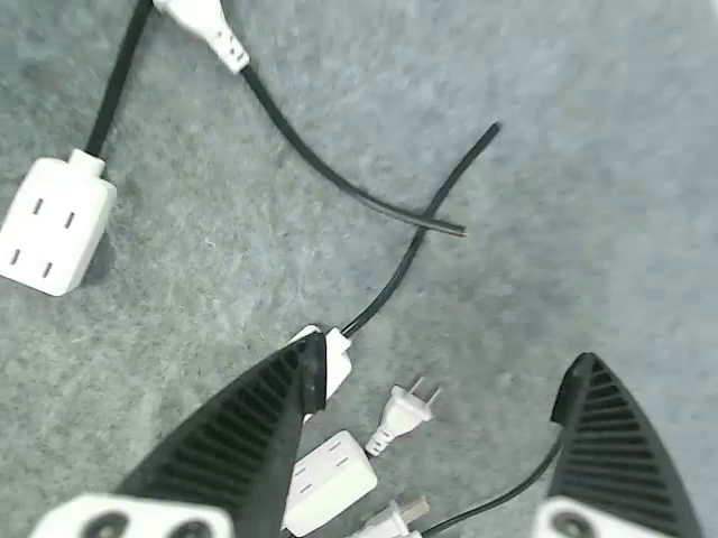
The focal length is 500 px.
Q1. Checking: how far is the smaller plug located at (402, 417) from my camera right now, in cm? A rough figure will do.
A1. 27

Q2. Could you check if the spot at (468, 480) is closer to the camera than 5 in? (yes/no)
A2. No.

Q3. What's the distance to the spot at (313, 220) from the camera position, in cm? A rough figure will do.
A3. 24

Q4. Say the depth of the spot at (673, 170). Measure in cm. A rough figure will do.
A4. 29

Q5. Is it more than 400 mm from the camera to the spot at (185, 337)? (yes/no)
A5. No.

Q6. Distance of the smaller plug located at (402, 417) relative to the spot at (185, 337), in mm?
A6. 118

